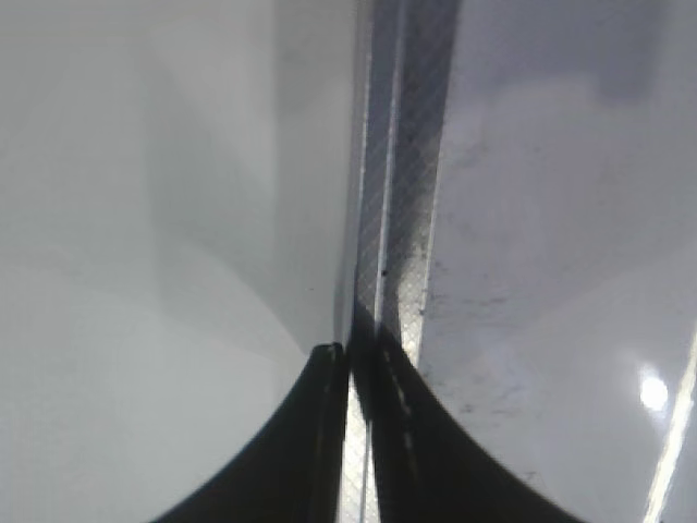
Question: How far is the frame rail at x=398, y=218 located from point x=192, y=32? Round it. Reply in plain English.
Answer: Between the frame rail at x=398, y=218 and point x=192, y=32, the distance is 5 cm.

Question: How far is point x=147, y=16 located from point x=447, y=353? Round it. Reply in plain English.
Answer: Between point x=147, y=16 and point x=447, y=353, the distance is 9 cm.

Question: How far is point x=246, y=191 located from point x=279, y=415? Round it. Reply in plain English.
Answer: Between point x=246, y=191 and point x=279, y=415, the distance is 5 cm.

